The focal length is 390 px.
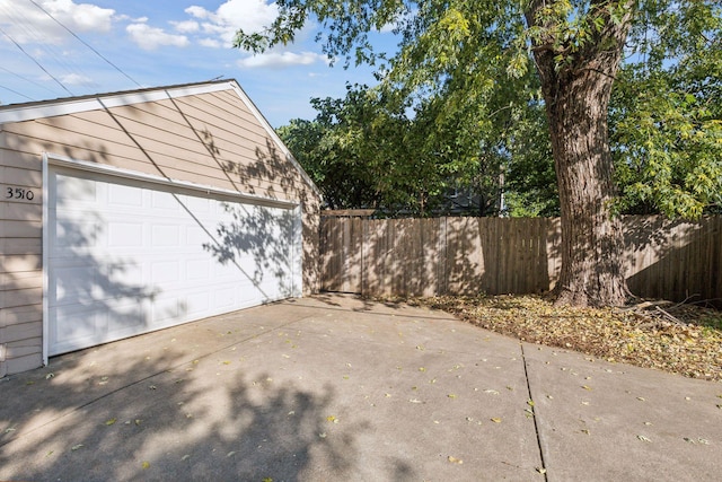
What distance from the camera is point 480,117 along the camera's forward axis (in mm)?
8320

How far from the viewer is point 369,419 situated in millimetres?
2834

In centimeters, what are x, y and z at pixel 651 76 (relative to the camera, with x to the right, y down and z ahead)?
(564, -320, 748)

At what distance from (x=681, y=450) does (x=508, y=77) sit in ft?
16.2

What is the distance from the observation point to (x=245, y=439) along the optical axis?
8.34 ft

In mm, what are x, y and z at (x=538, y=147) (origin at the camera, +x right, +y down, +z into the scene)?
(4423, -2331, 9594)

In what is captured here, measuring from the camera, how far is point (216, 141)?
20.0ft

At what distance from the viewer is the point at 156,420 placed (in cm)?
278

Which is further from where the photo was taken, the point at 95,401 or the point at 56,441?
the point at 95,401

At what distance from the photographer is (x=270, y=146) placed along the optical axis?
7324 mm

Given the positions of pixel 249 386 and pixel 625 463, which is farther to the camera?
pixel 249 386

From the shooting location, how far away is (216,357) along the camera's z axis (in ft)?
13.6

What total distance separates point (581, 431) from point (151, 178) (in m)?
5.31

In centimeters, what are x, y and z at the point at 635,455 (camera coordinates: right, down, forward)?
(171, 133, 240)

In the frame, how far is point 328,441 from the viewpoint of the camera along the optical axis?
2.53 meters

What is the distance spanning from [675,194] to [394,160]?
5.23 meters

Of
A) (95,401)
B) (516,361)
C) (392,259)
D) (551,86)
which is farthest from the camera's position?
(392,259)

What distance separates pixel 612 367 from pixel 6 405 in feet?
17.9

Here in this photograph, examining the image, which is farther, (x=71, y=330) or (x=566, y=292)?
(x=566, y=292)

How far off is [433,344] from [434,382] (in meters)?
1.25

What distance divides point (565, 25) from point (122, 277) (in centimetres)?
599

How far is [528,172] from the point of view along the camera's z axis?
10039 millimetres

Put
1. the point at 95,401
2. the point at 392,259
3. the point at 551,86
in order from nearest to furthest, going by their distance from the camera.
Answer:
the point at 95,401 → the point at 551,86 → the point at 392,259
